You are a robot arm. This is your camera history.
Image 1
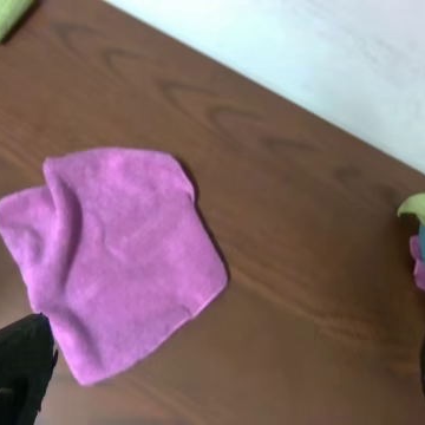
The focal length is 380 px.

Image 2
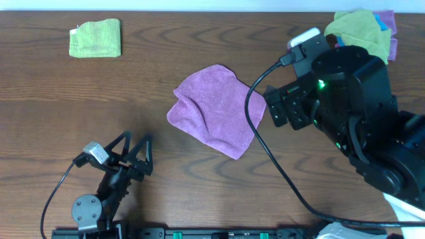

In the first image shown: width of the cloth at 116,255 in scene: 0.234 meters.
